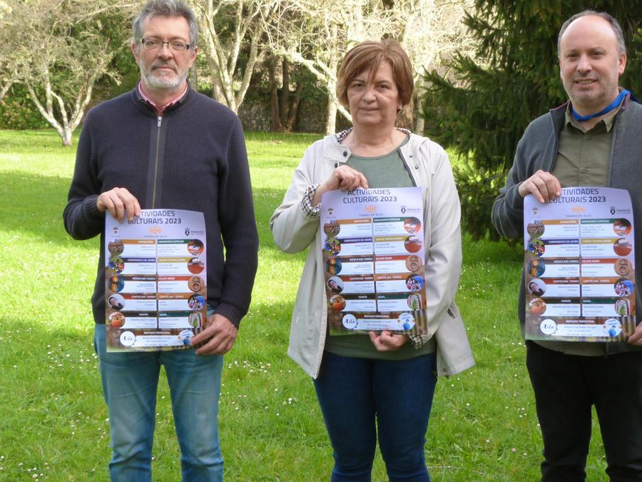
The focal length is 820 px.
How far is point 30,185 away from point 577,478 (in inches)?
657

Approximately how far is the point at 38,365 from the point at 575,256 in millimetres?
4788

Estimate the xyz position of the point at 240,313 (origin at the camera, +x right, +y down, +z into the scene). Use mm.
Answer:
(-311, 280, 3220)

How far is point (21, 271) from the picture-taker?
9734 mm

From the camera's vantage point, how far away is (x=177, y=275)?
9.95 ft

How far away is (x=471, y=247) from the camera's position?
1056 centimetres

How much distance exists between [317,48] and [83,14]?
8.09m

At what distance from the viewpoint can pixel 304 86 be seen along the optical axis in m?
41.3

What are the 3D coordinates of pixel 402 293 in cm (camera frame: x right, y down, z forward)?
(29, 19, 295)

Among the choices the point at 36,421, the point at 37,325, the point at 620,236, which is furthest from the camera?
the point at 37,325

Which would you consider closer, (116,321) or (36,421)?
(116,321)

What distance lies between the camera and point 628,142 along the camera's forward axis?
9.48ft

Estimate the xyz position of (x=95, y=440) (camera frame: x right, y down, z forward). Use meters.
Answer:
(-1.35, 1.20, 5.02)

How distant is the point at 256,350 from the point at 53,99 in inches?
1367

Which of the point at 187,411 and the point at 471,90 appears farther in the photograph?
the point at 471,90

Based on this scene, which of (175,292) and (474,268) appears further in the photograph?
(474,268)

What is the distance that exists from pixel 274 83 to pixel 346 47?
15.4m

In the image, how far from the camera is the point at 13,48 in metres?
29.3

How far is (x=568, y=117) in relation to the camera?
3.03 m

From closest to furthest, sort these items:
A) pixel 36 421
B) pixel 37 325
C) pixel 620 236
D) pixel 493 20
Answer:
pixel 620 236
pixel 36 421
pixel 37 325
pixel 493 20

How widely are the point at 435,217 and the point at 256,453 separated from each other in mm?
2354

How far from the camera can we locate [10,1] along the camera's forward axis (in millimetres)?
29082

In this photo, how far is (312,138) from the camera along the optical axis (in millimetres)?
36240
